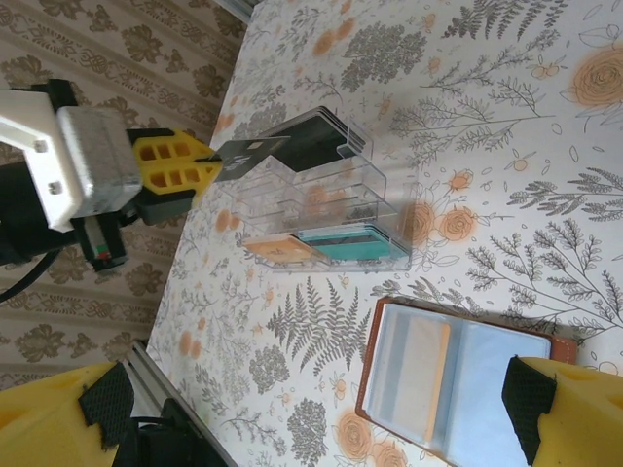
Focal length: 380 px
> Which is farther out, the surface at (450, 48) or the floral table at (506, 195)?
The surface at (450, 48).
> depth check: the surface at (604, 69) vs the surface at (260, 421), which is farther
The surface at (260, 421).
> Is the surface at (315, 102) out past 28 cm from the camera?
Yes.
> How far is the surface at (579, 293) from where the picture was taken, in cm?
23.9 cm.
